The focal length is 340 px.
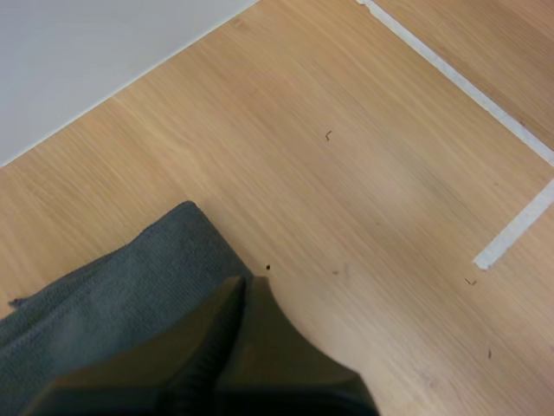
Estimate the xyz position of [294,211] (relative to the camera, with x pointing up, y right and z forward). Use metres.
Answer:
(-0.004, 0.009, 0.261)

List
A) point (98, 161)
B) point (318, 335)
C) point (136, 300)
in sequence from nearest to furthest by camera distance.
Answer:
point (136, 300), point (318, 335), point (98, 161)

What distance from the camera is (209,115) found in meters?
0.283

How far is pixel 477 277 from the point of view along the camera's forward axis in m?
0.250

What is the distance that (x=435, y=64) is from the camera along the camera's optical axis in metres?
0.305

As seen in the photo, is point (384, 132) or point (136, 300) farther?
point (384, 132)

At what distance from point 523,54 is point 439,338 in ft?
0.892

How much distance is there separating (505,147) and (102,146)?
0.335 meters

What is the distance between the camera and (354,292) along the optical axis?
0.803 feet

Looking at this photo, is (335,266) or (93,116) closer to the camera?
(335,266)

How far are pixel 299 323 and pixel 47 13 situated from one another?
35.2 cm

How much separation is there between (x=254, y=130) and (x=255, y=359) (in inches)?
9.29

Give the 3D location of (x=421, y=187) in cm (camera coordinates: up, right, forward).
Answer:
(1.5, 11.1, 27.0)

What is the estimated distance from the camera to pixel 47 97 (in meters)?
0.282

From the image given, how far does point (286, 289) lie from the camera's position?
244 mm

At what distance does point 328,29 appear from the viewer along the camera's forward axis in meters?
0.313

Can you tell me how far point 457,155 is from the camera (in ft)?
0.915

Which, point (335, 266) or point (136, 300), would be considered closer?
point (136, 300)

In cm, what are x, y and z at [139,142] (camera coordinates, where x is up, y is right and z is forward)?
(5.2, -11.7, 27.4)

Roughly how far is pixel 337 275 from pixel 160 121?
19.0 centimetres

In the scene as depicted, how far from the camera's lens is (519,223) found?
263 millimetres

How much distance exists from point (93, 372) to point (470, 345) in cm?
25.4

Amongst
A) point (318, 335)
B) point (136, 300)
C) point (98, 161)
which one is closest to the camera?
point (136, 300)
